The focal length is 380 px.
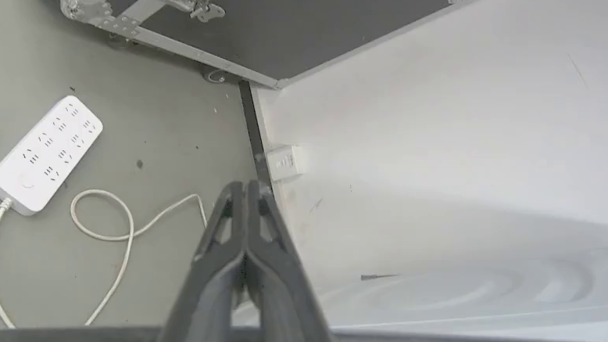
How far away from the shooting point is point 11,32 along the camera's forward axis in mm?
662

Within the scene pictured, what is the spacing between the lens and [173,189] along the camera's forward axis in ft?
2.994

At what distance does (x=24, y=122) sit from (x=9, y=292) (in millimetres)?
303

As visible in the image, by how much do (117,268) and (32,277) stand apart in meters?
0.163

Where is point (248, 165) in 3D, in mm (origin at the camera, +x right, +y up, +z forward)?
(-186, 16, 1249)

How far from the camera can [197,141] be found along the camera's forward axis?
3.459ft

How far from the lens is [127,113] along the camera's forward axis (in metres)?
0.858

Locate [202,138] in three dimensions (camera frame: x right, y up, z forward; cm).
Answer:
(-29.6, 9.5, 108.5)

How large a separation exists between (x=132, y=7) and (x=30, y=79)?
0.255 m

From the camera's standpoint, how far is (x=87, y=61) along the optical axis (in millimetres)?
802

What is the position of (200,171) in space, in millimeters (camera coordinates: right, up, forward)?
(-285, -1, 1022)

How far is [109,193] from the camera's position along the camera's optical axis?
0.740 m

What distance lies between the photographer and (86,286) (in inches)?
25.11

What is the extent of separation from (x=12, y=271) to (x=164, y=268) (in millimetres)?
311

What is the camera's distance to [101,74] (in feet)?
2.712

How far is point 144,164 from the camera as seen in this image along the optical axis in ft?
2.804
